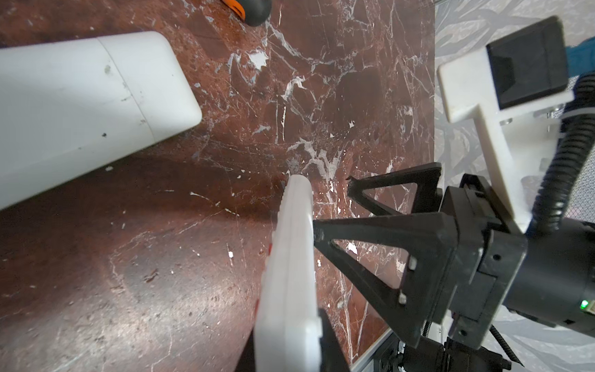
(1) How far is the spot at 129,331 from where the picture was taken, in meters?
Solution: 0.136
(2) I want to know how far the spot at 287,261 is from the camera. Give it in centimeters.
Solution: 7.8
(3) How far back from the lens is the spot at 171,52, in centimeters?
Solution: 14.2
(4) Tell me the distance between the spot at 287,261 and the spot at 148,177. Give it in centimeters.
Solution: 11.6
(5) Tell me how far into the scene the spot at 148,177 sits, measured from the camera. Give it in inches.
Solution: 5.7
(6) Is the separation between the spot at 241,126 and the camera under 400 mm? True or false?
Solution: True
